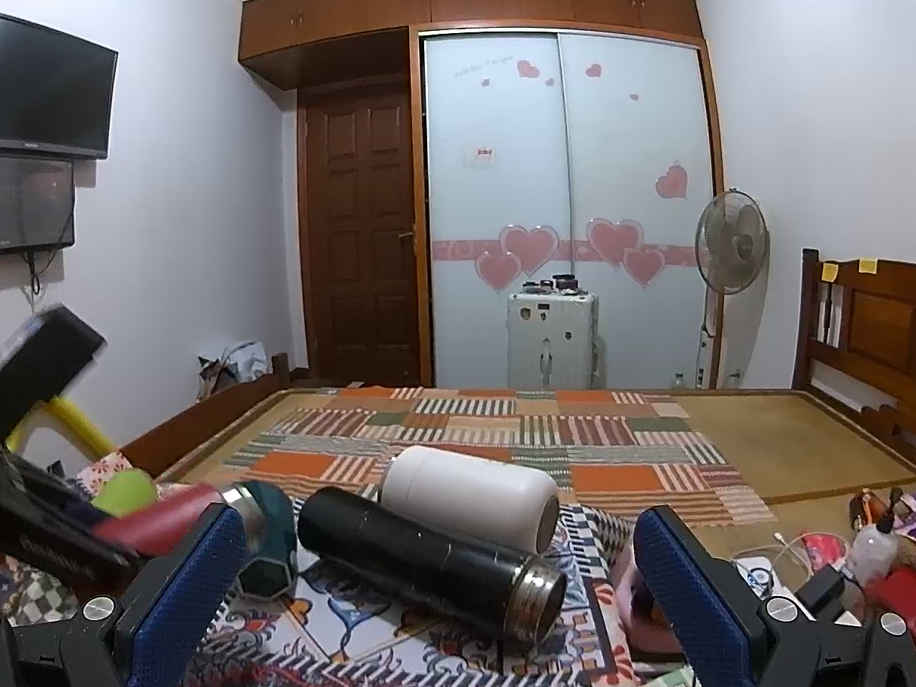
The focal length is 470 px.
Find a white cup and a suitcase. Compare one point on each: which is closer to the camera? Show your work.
White cup: at (471, 496), depth ≈ 33.2 cm
Suitcase: at (552, 341), depth ≈ 182.8 cm
Compare the depths: 33.2 < 182.8
Closer: white cup
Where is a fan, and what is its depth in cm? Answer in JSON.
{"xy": [729, 252], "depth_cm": 148.3}
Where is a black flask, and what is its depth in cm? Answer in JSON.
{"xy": [435, 571], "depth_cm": 27.6}
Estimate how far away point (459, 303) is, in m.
2.235
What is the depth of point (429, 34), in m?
1.853
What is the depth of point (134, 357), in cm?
152.0
